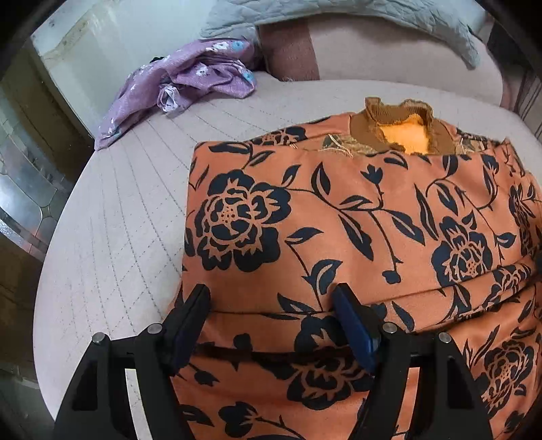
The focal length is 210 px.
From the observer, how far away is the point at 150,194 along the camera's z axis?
22.1cm

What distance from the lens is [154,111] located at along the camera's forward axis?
35.0 centimetres

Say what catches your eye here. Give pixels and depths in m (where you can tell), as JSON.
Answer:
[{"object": "crumpled purple floral garment", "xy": [190, 81], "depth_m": 0.258}, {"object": "beige quilted bed", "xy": [112, 244], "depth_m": 0.197}, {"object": "pink headboard cushion", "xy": [389, 50]}, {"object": "grey quilted blanket", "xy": [338, 13]}]

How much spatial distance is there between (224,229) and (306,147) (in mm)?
118

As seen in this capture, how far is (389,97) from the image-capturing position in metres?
0.245

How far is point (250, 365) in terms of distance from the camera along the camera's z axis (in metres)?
0.100

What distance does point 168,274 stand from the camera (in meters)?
0.160

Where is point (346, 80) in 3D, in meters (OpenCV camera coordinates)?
(0.147, -0.297, 0.305)

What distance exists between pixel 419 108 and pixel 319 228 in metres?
0.228

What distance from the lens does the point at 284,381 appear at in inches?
3.65

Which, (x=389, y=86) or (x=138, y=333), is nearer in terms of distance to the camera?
(x=138, y=333)

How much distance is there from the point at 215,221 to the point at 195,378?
0.345ft

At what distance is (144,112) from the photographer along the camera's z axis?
1.102 ft

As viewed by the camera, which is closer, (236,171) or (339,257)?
(339,257)

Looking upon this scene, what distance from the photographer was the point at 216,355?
4.11 inches

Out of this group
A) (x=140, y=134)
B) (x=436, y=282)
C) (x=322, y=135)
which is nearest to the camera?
(x=436, y=282)

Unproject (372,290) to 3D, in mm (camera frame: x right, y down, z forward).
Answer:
(58, 33, 105)

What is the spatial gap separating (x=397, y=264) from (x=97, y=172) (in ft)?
1.679
